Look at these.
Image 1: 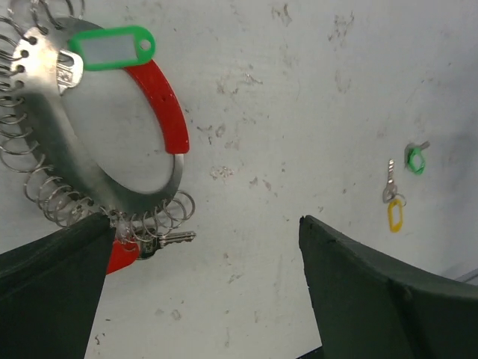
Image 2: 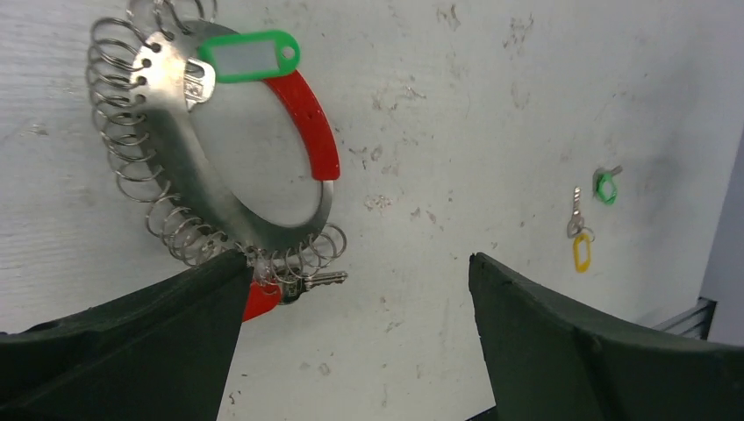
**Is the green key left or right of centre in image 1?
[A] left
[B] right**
A

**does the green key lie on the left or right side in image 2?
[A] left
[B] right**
A

